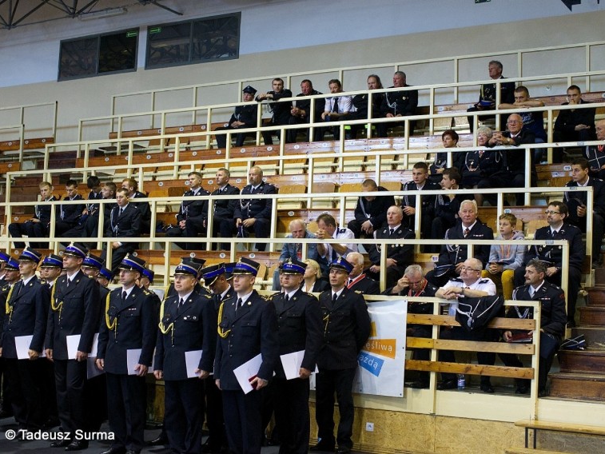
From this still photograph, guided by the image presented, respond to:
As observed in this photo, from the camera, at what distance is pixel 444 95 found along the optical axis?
46.5ft

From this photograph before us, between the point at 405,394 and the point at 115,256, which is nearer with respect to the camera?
the point at 405,394

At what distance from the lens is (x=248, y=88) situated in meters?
14.1

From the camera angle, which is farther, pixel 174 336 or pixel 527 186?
pixel 527 186

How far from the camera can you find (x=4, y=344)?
27.8 ft

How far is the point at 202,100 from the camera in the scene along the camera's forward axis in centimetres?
1704

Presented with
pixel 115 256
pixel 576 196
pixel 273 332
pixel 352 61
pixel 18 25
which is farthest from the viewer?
pixel 18 25

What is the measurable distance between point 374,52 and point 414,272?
8.41 meters

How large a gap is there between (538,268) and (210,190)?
598 cm

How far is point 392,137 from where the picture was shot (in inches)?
472

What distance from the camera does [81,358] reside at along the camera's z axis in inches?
309

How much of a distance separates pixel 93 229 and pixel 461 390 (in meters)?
5.93

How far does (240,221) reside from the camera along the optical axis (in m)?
10.1

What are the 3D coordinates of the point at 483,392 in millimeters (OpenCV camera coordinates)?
(1517, 1386, 7000)

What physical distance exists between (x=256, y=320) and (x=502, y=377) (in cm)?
223

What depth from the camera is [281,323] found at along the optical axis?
7.19 meters

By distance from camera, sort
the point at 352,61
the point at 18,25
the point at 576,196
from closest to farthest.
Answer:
the point at 576,196
the point at 352,61
the point at 18,25

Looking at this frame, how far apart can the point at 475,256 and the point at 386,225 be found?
52.0 inches

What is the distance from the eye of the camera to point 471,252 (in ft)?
24.3

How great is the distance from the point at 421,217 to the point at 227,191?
3.02 meters

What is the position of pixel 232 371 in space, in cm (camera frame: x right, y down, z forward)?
(-58, 119, 685)

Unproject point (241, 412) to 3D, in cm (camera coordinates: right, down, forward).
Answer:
(-50, 154, 690)

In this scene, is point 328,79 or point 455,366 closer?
point 455,366
